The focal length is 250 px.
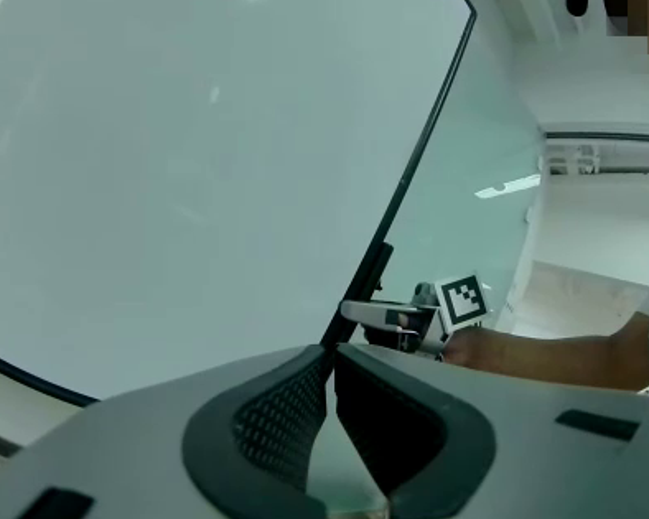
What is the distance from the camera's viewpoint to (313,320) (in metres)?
0.328

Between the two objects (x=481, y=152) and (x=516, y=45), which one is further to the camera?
(x=516, y=45)

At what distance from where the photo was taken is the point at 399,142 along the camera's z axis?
0.325 m

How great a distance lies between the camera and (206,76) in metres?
0.180

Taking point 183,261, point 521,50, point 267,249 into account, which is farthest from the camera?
point 521,50

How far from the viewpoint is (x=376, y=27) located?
0.824ft

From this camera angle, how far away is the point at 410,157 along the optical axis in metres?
0.341

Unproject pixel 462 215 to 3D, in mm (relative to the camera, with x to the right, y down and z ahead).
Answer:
(468, -144, 775)

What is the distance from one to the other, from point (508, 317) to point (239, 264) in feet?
7.062

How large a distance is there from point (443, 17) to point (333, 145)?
1.228 feet

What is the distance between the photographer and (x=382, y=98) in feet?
0.951

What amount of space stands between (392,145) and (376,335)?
0.871ft

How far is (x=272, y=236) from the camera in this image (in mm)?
265

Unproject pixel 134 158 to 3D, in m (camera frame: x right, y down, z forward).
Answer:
(-0.164, -0.082, 0.172)

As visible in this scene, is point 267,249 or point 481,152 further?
point 481,152

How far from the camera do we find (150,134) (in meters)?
0.173

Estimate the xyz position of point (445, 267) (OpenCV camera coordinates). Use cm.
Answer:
(40.3, 3.3, 78.7)

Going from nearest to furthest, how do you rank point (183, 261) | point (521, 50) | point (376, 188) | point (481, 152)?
point (183, 261) → point (376, 188) → point (481, 152) → point (521, 50)

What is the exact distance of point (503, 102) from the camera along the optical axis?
805mm

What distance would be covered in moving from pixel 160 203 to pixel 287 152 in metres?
0.136

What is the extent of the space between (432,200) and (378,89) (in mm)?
508

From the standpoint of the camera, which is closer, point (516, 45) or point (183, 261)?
point (183, 261)

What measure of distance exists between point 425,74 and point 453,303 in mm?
352
